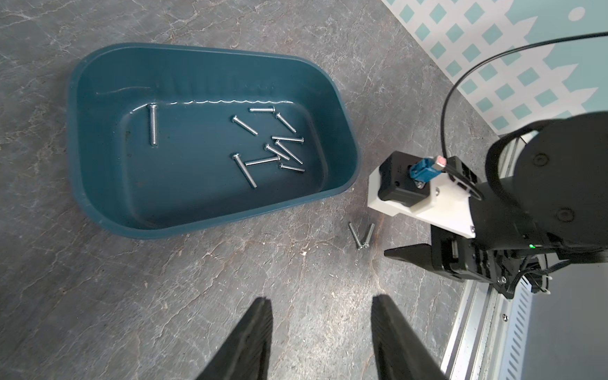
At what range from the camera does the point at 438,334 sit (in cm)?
29.9

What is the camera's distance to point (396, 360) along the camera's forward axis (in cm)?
6.8

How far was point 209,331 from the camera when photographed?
218 mm

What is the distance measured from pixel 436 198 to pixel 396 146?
0.216 metres

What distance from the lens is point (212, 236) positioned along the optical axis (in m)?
0.242

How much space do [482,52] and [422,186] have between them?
544mm

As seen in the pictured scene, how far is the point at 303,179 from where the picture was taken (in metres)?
0.294

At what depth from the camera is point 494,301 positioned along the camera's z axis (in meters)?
0.351

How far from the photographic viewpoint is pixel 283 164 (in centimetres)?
29.1

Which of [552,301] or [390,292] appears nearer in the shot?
[390,292]

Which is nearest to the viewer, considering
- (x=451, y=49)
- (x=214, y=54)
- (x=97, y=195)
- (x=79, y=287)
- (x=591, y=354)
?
(x=97, y=195)

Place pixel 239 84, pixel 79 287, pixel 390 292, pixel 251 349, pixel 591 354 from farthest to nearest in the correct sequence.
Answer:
1. pixel 591 354
2. pixel 390 292
3. pixel 239 84
4. pixel 79 287
5. pixel 251 349

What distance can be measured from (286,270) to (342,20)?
441 millimetres

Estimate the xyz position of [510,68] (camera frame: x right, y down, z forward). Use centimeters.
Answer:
(46.8, -25.7, 48.8)

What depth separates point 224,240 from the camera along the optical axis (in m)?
0.245

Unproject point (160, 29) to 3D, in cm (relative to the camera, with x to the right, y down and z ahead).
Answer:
(-17.7, -18.6, 29.1)

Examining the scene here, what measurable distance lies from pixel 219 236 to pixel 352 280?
0.519 ft

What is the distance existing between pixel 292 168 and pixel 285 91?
9.8cm

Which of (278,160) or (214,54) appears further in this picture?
(278,160)

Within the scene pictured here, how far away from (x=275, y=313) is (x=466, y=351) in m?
0.266

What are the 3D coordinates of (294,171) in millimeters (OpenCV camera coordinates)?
(-10, -22, 294)

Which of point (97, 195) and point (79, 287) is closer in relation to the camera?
point (97, 195)

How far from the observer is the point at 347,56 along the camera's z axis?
1.339 ft
